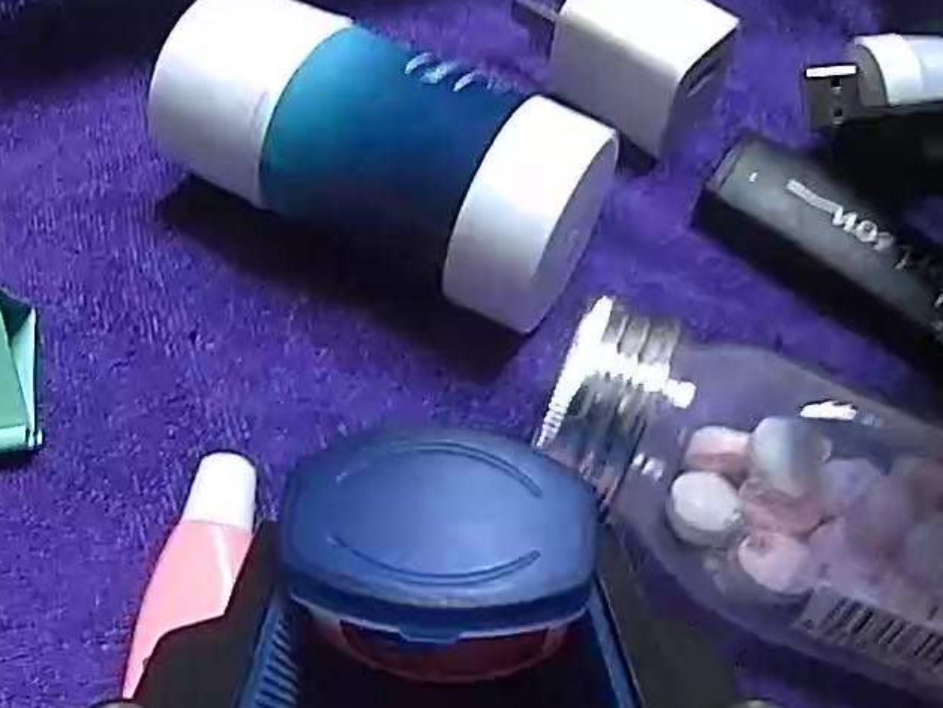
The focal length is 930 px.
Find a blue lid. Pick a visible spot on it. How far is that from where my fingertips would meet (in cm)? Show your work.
Where the fingertips would meet: pixel (432, 559), depth ≈ 13.1 cm
Blue lid: pixel (417, 531), depth ≈ 9.6 cm
Forward = object depth - fingertip depth = 9.6 - 13.1 = -3.5 cm
Right of the fingertips ≈ -0.2 cm
Down from the fingertips ≈ -1.2 cm
Distance = √(forward² + right² + down²) = √((-3.5)² + (-0.2)² + (-1.2)²) = 3.7 cm
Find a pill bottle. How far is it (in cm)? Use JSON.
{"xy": [867, 537], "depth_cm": 11.1}
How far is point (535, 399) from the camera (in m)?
0.148
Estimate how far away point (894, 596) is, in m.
0.110
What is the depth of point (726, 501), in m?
0.115
